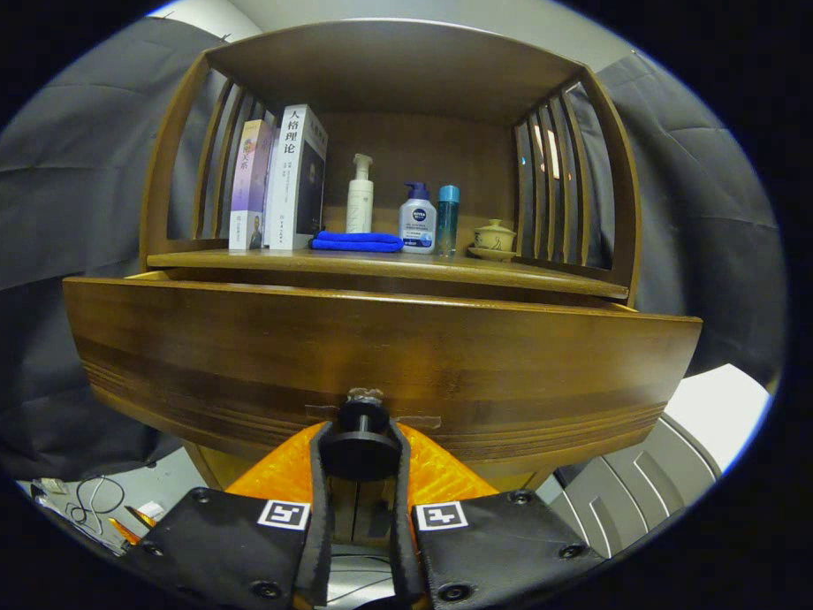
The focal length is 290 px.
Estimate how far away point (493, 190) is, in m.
0.533
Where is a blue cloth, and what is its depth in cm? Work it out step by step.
Pixel: (375, 242)
Endpoints: (313, 240), (402, 243)
Size in the image = sqrt((402 - 313)^2 + (243 - 240)^2) = 89 px
Physical size ≈ 13.5 cm
Depth = focal length * physical size / size in the image = 290 * 13.5 / 89 = 44.0 cm
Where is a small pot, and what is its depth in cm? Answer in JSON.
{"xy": [492, 236], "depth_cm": 46.8}
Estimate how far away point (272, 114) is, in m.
0.486
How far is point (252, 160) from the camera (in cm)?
34.7
